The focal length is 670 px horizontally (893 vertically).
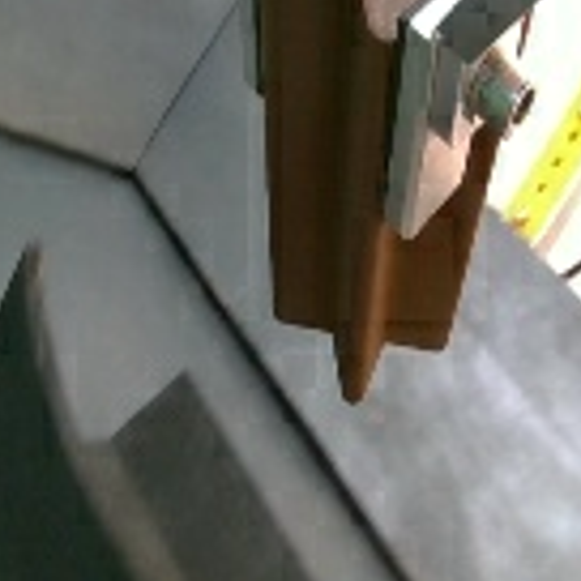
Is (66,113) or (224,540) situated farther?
(66,113)

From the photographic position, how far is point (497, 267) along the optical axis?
1.541ft

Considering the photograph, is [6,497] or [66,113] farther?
[66,113]

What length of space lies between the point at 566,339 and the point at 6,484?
0.358 meters

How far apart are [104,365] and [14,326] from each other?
5.22 inches

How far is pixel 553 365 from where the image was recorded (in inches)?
17.00

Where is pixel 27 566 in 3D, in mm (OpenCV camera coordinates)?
(-76, 60, 198)

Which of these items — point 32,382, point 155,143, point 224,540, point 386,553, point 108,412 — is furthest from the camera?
point 155,143

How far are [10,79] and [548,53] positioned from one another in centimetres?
43.0

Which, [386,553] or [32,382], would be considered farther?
[386,553]

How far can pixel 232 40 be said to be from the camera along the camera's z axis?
23.19 inches

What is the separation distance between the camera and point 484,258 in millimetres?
473

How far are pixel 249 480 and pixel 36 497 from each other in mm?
101

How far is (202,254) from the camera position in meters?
0.471

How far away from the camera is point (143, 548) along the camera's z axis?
26.1 centimetres

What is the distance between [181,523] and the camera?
0.274m

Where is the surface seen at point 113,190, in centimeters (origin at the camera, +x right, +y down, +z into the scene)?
(-12.8, -5.5, 48.5)

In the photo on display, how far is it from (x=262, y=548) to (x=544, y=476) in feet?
0.678

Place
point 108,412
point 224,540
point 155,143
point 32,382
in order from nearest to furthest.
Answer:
1. point 32,382
2. point 224,540
3. point 108,412
4. point 155,143

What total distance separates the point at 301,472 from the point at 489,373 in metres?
0.132

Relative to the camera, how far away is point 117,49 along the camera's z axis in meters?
0.497

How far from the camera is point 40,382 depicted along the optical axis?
0.654 feet

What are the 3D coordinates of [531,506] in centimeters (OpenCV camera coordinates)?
(14.0, 9.4, 38.7)
